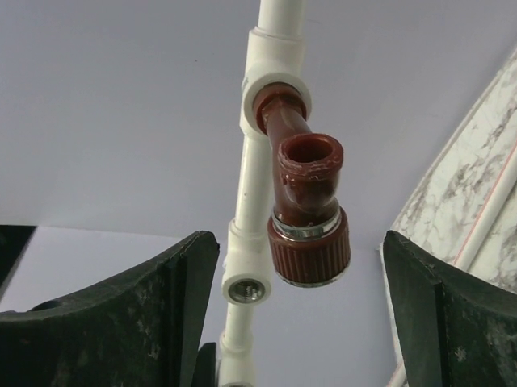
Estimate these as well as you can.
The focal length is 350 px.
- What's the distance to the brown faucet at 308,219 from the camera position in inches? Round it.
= 5
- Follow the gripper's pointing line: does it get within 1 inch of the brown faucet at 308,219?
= yes
